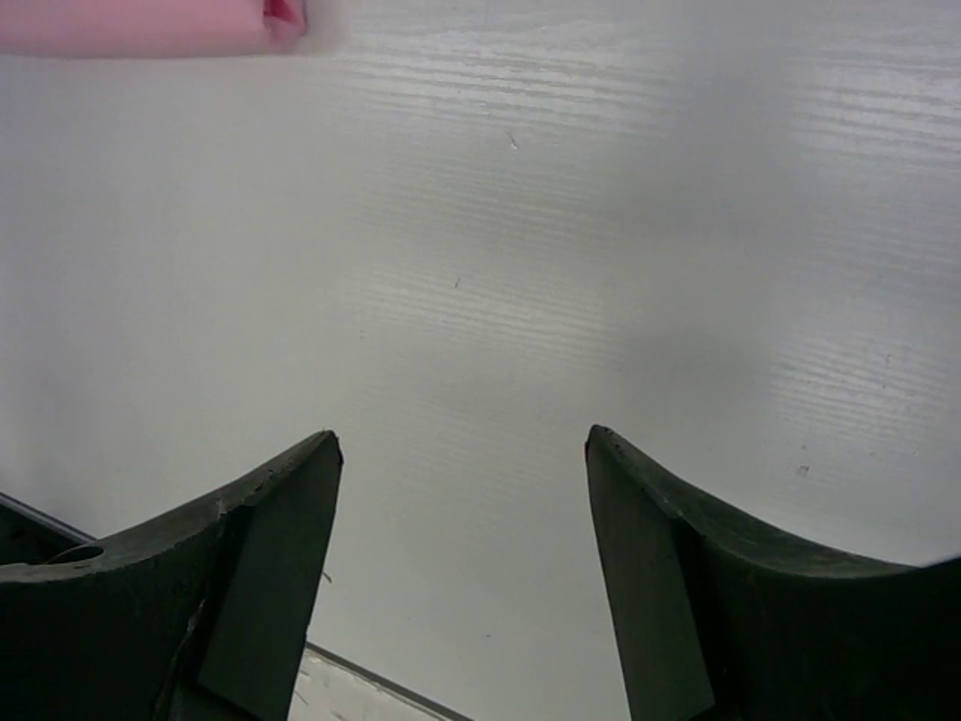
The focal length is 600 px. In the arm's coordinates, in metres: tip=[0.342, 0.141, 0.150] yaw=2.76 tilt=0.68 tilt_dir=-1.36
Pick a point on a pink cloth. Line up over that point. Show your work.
Pink cloth: at (62, 29)
Spot straight below the gripper: (591, 325)
Error right in the image ≈ -0.290 m
Error up in the image ≈ 0.140 m
Image right, in the arm's axes = (cos(yaw), sin(yaw)) = (cos(2.76), sin(2.76)) = (-0.928, 0.372)
Image up, in the arm's axes = (-sin(yaw), cos(yaw)) = (-0.372, -0.928)
Move = error right · image right + error up · image up = -0.290 · (-0.928, 0.372) + 0.140 · (-0.372, -0.928) = (0.217, -0.238) m
Goal = tip + move = (0.342, 0.141) + (0.217, -0.238) = (0.559, -0.097) m
Length of the move = √(0.217² + (-0.238)²) = 0.322 m
Lined up already (within 0.02 m)? 0.322 ≥ 0.02, so no
